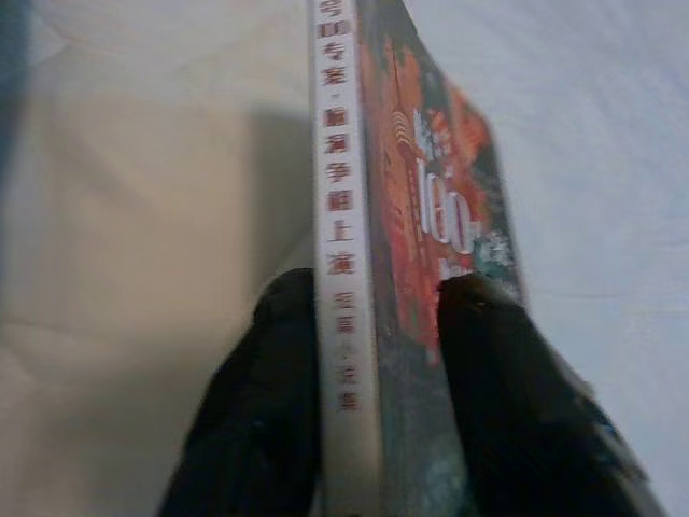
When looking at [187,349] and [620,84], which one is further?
[620,84]

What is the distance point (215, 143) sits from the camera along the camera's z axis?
171 mm

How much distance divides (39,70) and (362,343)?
170 mm

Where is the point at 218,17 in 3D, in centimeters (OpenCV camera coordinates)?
(-5.9, -11.0, 19.7)

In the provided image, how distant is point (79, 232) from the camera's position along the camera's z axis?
0.472 feet

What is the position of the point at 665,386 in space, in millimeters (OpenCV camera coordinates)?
(143, 57, 196)

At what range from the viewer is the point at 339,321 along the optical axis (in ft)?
0.244

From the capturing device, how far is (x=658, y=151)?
25.8 cm

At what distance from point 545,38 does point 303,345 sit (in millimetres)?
280

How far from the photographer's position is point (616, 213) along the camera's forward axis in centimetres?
22.9

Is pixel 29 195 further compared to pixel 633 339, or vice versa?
pixel 633 339

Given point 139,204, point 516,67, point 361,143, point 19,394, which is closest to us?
point 361,143

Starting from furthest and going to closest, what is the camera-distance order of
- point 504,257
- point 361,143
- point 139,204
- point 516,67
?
point 516,67 > point 504,257 > point 139,204 > point 361,143

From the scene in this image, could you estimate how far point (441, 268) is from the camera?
0.478ft

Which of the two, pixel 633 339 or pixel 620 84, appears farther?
pixel 620 84

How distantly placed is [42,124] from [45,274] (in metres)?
0.058

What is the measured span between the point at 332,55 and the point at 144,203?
0.094 m

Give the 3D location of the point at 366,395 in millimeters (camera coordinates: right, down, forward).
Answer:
(3, 22, 71)

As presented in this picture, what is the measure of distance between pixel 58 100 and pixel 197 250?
0.254 feet

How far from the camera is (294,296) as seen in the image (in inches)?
3.22

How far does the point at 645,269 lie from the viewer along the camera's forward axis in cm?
21.9

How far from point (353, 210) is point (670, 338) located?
0.203 metres

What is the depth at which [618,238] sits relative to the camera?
22.2 centimetres
